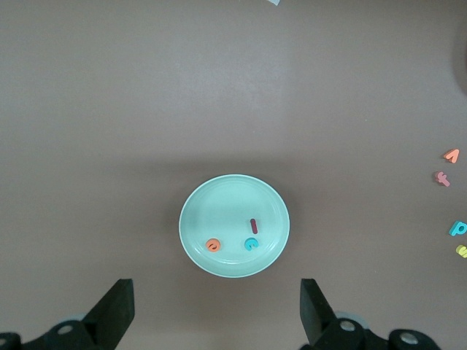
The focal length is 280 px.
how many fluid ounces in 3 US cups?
3 US cups is 24 US fluid ounces.
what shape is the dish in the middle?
It's round.
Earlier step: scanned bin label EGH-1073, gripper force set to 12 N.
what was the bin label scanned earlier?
EGH-1073
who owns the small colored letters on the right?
I can't tell from the photo who owns them.
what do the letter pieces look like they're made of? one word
Plastic
how far forward along the gripper's pointing direction is the green plate at (227, 208) relative to the finger tips
Use a full sentence.
Ignoring sideways offset, the green plate at (227, 208) is ahead of the fingertips along the approach axis by 13.9in.
